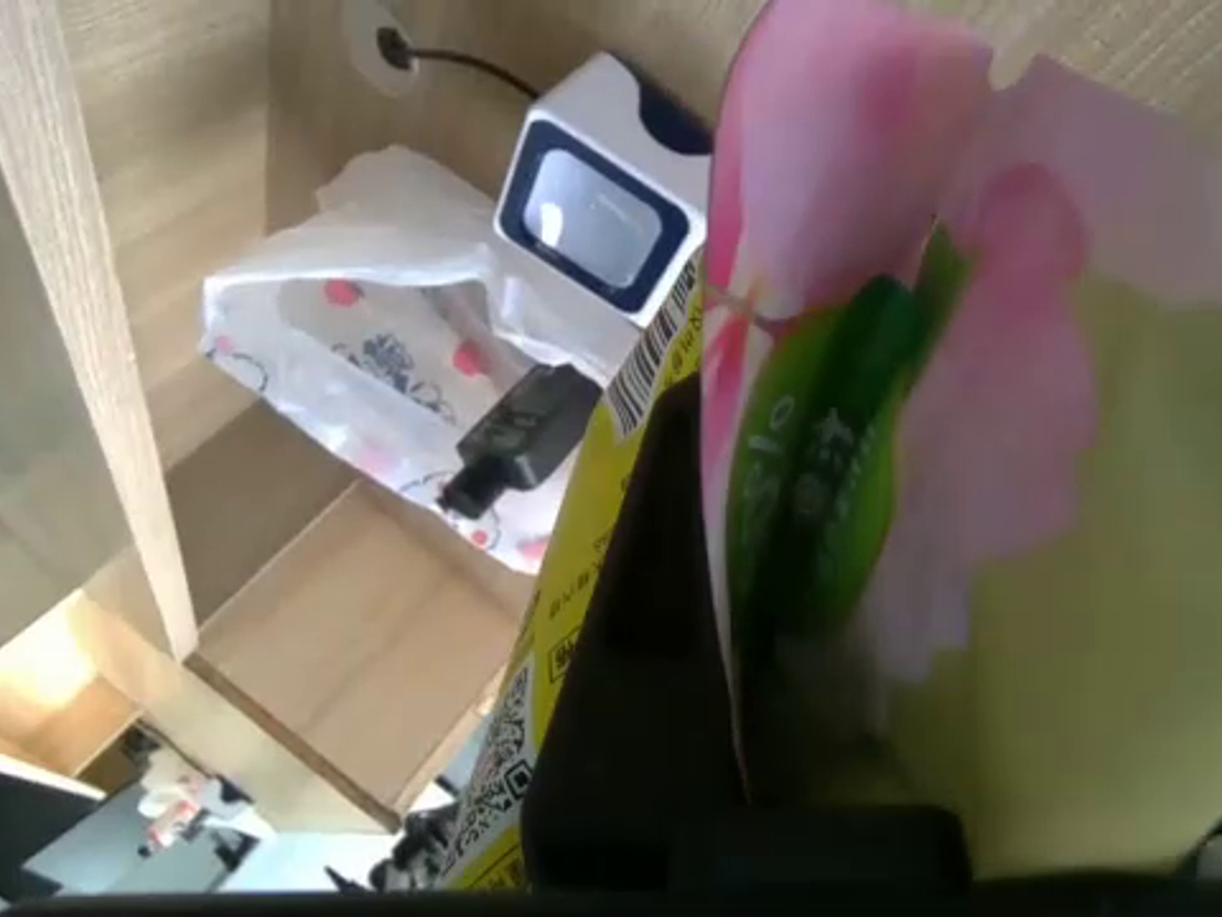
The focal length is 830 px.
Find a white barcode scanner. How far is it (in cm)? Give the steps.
Location: (604, 194)
Edge pixels: (556, 269), (666, 98)
Apparent span = √((666 − 556)² + (269 − 98)²) = 203 px
True span ≈ 10.2 cm
Distance = focal length × true span ÷ apparent span = 830 × 10.2 ÷ 203 = 41.7 cm
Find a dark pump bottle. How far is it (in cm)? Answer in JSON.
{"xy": [515, 447], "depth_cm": 54.8}
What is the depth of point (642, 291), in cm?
42.5
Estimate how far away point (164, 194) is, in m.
0.541
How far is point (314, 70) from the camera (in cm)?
53.8
